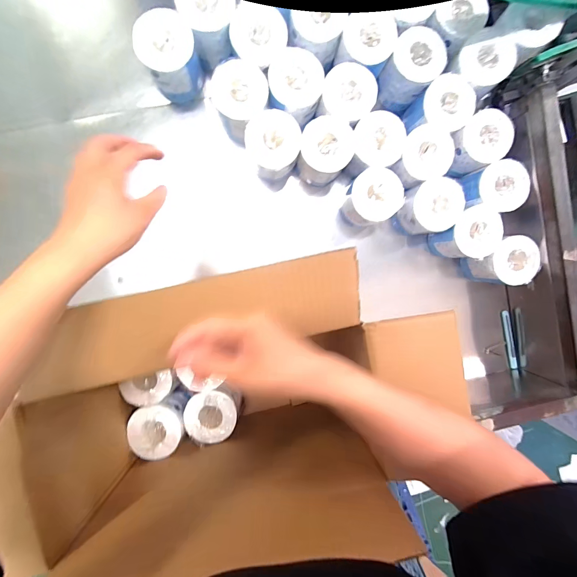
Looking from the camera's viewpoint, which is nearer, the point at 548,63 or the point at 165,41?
the point at 165,41

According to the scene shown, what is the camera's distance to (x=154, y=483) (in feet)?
1.582

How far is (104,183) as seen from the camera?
0.892ft

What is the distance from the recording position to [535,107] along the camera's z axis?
562mm

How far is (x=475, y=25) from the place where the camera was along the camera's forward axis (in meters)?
0.572

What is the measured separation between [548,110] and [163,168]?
0.750 metres

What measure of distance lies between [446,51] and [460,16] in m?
0.066

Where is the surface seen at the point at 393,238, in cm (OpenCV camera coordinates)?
(24.4, -11.6, 71.6)

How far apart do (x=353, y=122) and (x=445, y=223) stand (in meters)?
0.259

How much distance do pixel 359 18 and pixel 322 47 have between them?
0.077 m

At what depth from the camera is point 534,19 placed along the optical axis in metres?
0.561

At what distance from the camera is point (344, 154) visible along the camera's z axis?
0.566 m

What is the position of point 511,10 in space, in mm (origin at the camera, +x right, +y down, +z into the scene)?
(405, -506, 562)

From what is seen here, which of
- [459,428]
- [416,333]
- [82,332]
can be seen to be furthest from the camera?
[416,333]

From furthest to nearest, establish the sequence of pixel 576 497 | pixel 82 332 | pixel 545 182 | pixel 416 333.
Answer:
pixel 545 182
pixel 416 333
pixel 82 332
pixel 576 497

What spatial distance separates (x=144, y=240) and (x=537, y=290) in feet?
2.771

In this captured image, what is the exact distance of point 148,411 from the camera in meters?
0.560

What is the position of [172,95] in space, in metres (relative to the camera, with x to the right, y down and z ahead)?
(-0.229, -0.379, 0.608)

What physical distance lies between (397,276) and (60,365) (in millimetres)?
678

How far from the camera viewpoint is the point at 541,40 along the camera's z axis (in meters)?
0.552

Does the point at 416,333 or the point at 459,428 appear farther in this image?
the point at 416,333

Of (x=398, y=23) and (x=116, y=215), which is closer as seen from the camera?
(x=116, y=215)

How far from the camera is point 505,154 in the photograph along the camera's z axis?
1.961ft
